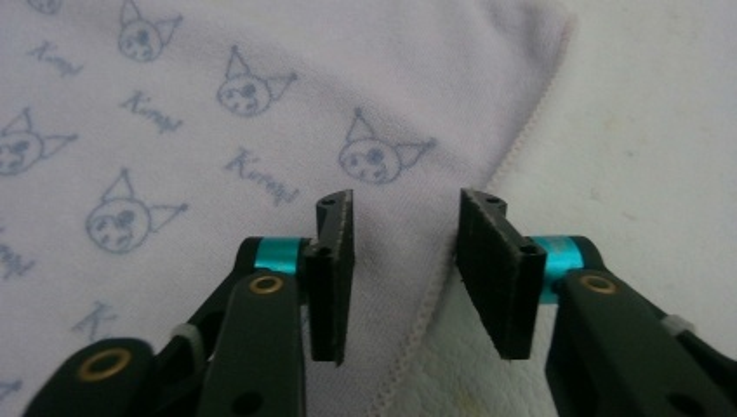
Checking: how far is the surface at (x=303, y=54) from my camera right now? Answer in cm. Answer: 14.9 cm.
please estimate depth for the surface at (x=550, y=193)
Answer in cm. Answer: 11.9 cm.
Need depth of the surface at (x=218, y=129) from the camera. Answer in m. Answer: 0.134 m.
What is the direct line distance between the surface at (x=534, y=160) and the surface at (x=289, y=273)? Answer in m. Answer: 0.091 m.
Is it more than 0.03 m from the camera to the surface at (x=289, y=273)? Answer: Yes.
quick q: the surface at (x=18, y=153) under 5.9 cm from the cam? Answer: No.
